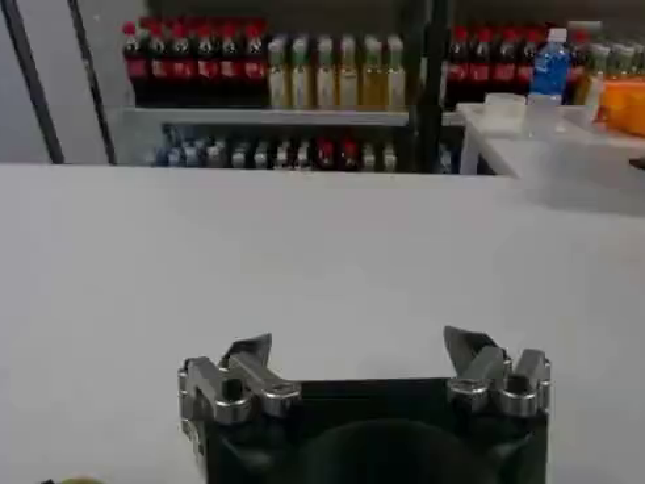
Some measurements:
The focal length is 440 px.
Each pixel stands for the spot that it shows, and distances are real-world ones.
The distance separating the spot at <602, 246> and the spot at <100, 457> is roughly 21 in.
Seen from the camera, the spot at <602, 246> lies at a depth of 19 in.
The direct distance between the spot at <624, 370> and the spot at <423, 74> works out to 41 in.
